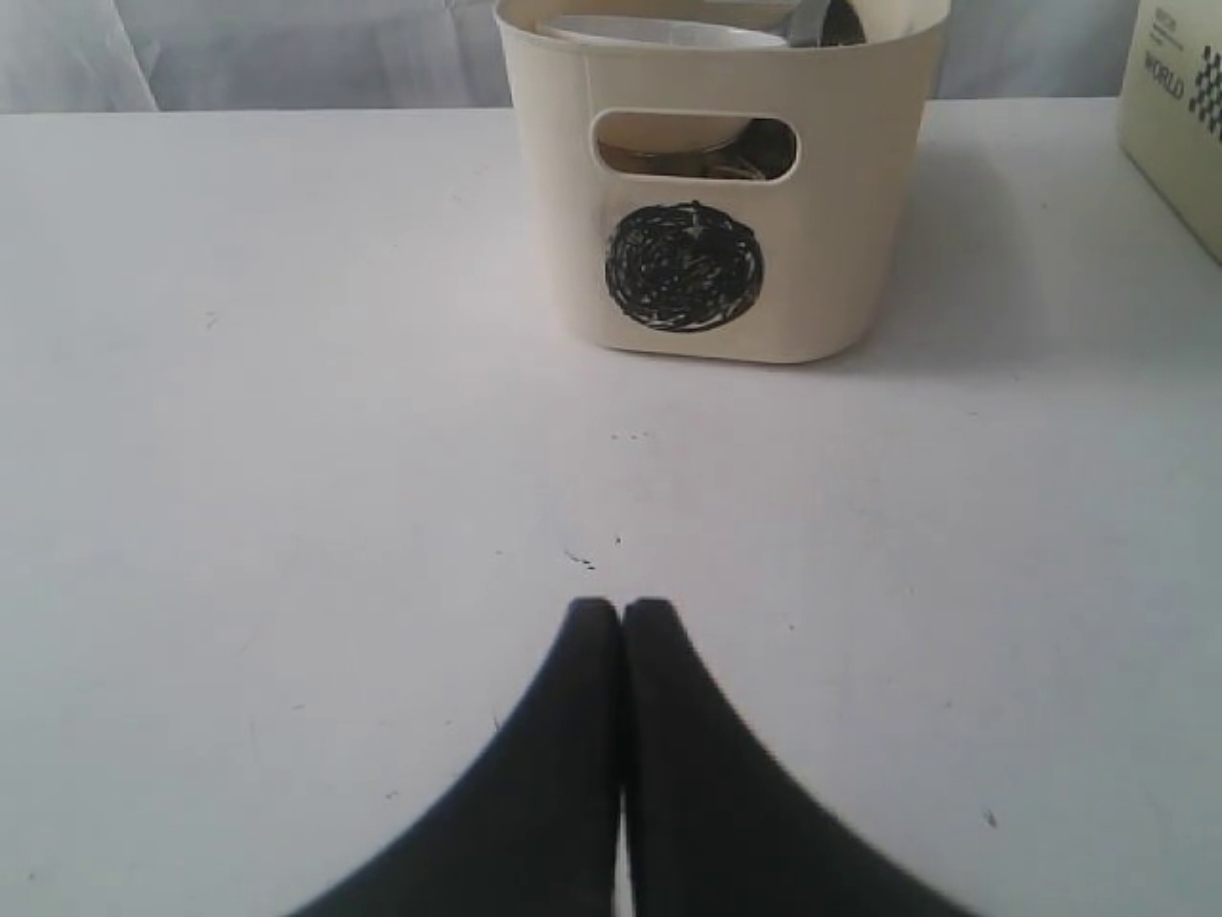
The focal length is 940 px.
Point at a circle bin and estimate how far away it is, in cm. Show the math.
Location: (766, 272)
Edge pixels: (529, 181), (905, 181)
Size in the image = 905 - 529 = 376 px
True size ≈ 15.1 cm
Depth = focal length · true size / size in the image = 940 · 15.1 / 376 = 37.8 cm
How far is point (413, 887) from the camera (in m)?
0.061
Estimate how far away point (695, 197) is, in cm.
36.9
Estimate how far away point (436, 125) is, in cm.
67.0
